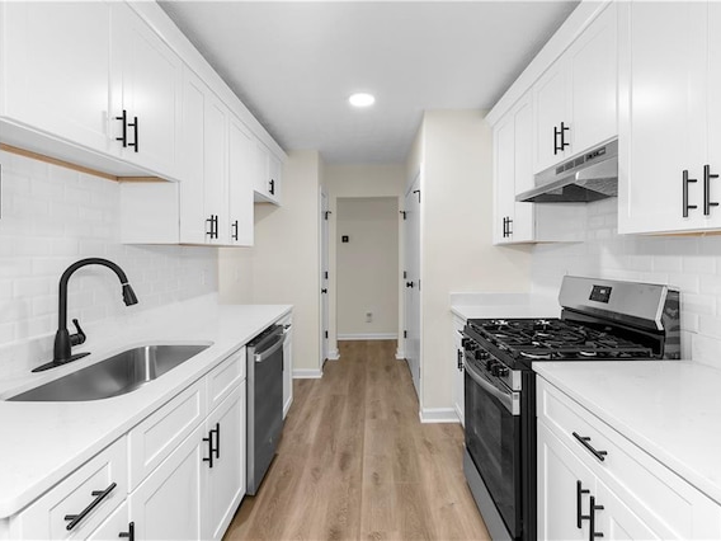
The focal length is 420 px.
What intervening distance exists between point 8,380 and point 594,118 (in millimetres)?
2467

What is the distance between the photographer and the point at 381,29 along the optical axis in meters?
2.17

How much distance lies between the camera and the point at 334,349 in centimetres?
545

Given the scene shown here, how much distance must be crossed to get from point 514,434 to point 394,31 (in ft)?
6.63

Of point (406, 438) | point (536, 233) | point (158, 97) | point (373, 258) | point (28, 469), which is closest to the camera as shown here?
point (28, 469)

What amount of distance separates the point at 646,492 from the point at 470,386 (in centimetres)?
136

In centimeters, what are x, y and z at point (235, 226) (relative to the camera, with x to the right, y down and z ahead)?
(-89, -31, 300)

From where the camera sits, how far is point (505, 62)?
8.33 ft

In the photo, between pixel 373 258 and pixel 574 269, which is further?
pixel 373 258

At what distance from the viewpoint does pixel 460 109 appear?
3326 mm

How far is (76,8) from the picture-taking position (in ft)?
4.51

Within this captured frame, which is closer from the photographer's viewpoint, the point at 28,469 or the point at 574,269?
the point at 28,469

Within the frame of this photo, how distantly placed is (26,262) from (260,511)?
5.28ft

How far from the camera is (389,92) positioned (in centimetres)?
299

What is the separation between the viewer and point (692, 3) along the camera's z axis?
123 cm

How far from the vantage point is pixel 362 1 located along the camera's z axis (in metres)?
1.95

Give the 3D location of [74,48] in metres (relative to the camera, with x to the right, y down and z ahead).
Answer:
(-0.92, -0.72, 1.38)

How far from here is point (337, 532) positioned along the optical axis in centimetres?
204

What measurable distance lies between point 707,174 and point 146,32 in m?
2.12

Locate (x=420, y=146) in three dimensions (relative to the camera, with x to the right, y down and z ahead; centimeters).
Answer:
(52, -106, 358)

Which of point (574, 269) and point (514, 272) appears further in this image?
point (514, 272)

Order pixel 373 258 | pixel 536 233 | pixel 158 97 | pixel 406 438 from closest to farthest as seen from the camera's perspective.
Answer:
pixel 158 97, pixel 536 233, pixel 406 438, pixel 373 258

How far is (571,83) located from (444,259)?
1.62m
